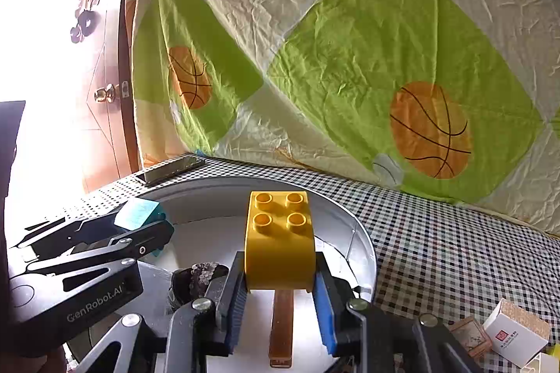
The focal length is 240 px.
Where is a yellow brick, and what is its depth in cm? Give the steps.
Position in the image: (280, 251)
Edge pixels: (245, 241), (314, 241)
Size in pixels = 314 − 245 = 69 px
Real size ≈ 3.1 cm
Distance = focal length × real size ÷ size in pixels = 240 × 3.1 ÷ 69 = 10.8 cm
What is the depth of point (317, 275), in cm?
10.1
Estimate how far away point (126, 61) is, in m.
0.541
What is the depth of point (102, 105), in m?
0.648
